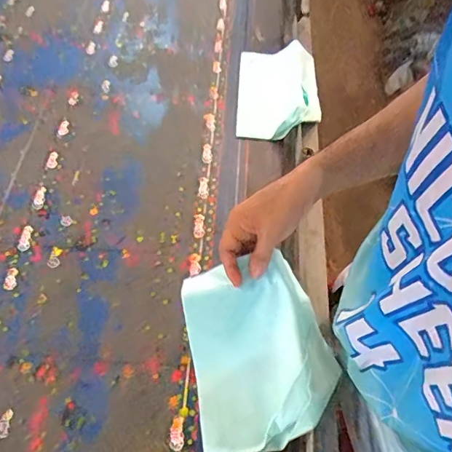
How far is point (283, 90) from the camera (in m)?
0.825
